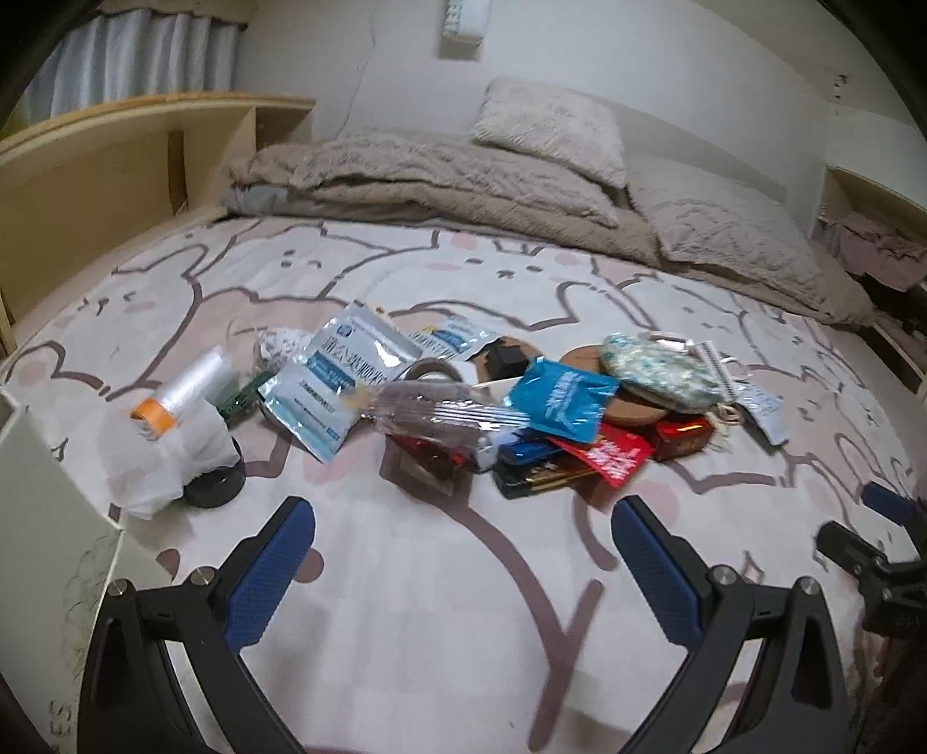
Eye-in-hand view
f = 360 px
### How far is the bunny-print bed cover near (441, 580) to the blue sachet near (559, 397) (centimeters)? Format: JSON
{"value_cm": 13.2}

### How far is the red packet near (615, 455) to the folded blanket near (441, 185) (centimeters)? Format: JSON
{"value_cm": 59.3}

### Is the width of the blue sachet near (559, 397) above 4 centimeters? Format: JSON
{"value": true}

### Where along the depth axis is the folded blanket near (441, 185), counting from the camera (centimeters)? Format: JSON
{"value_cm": 58.4}

